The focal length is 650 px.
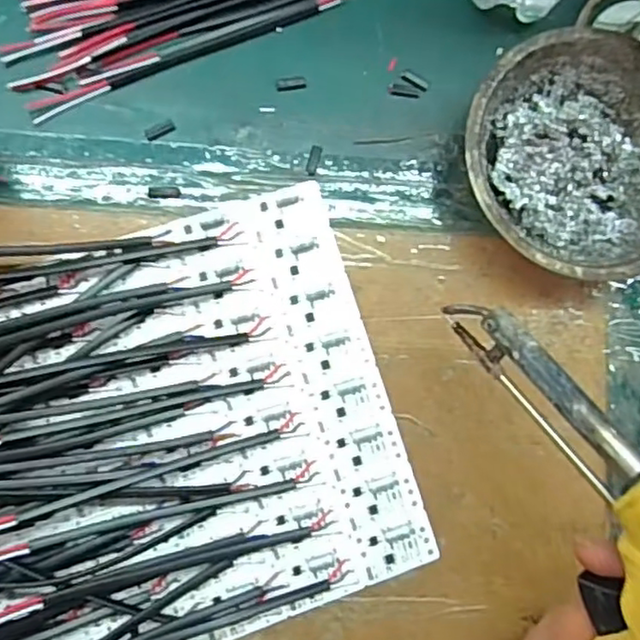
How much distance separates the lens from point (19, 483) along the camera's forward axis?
0.315 metres

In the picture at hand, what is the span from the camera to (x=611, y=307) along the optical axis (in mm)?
348

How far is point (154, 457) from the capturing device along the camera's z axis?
32.8cm

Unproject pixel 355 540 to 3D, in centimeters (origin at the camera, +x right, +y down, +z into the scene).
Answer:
(1.8, 11.0, 33.0)

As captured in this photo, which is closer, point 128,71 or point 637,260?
point 637,260

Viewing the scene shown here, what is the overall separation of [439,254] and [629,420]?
0.449 ft

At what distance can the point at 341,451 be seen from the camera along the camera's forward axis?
1.091ft

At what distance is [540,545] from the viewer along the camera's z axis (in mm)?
334

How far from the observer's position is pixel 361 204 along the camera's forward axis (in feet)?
1.142

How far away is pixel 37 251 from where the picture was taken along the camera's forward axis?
33.4cm

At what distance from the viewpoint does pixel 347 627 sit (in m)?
0.326

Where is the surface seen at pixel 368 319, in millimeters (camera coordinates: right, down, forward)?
(26, -1, 340)

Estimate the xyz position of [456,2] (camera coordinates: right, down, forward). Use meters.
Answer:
(0.078, -0.181, 0.361)

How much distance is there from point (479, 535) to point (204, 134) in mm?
254

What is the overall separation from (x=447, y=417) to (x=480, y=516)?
0.171 feet

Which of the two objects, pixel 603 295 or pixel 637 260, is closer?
pixel 637 260

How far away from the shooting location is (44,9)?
0.343 metres

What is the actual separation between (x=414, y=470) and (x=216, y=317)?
12.8 centimetres

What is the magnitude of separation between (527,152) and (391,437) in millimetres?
164

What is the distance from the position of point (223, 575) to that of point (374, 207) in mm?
201
